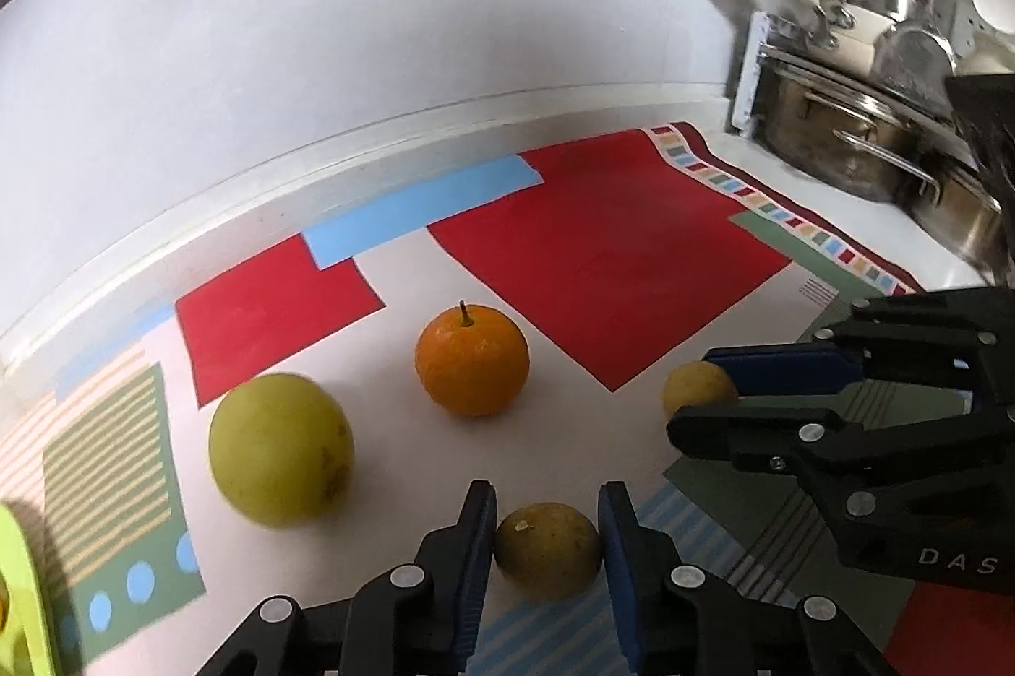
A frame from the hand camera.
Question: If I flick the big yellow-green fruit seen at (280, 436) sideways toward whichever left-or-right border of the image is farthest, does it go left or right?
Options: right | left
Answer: right

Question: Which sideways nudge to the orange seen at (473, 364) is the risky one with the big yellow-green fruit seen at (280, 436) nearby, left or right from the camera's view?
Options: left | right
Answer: left

